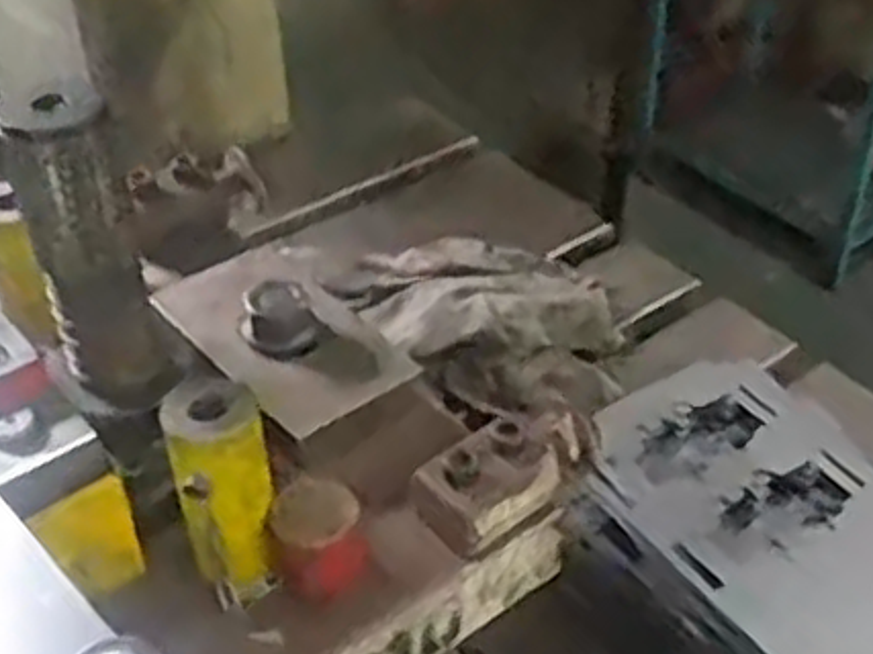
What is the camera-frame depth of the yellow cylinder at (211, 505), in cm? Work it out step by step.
Edges: (200, 376), (250, 603)
Actual size across the view: about 10.3 cm
Size in pixels = sqrt((250 - 200)^2 + (603 - 376)^2) = 232 px
Focal length: about 1210 px
Distance from the camera = focal length * actual size / size in pixels = 1210 * 10.3 / 232 = 53.7 cm
